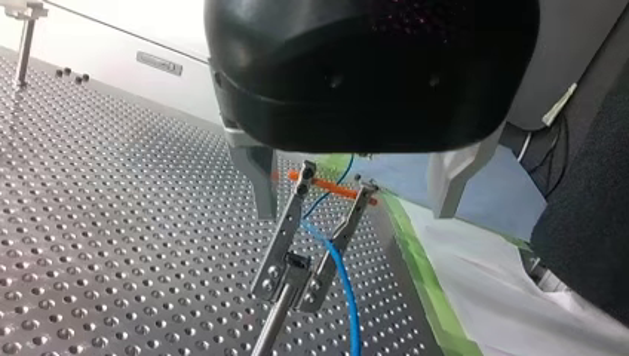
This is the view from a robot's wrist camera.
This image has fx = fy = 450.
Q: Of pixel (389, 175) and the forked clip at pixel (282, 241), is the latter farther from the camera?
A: Nope.
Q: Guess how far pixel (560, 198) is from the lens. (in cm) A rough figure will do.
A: 88 centimetres.
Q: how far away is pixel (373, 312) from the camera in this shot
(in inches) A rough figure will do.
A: 17 inches.
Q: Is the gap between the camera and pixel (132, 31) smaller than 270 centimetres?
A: Yep.
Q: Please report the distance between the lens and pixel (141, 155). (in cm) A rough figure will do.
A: 56 centimetres.
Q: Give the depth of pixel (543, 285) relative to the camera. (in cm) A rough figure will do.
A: 82 centimetres.
